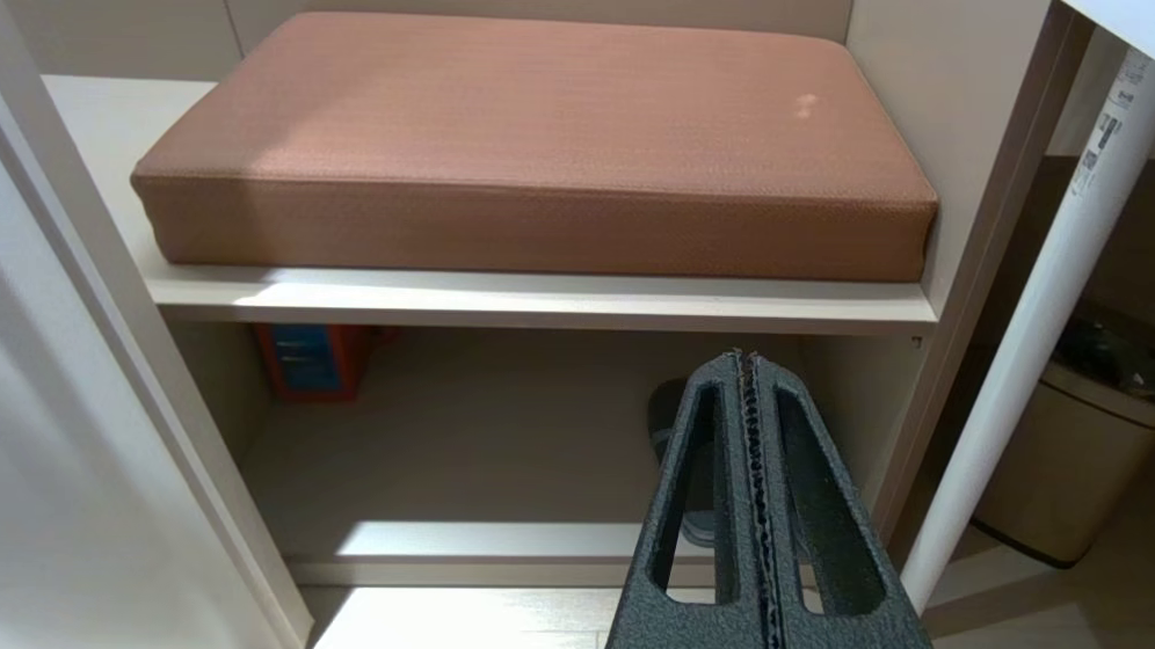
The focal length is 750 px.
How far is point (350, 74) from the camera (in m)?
0.752
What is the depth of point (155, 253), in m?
0.662
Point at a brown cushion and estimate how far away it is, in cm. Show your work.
Location: (412, 140)
Edge pixels: (165, 135), (910, 154)
Size in pixels = sqrt((910 - 165)^2 + (154 - 135)^2) = 745 px
True size: about 66.1 cm
Depth = focal length * true size / size in pixels = 750 * 66.1 / 745 = 66.5 cm
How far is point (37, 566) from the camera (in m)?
0.695
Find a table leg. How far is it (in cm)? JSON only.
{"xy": [1143, 90], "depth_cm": 44.7}
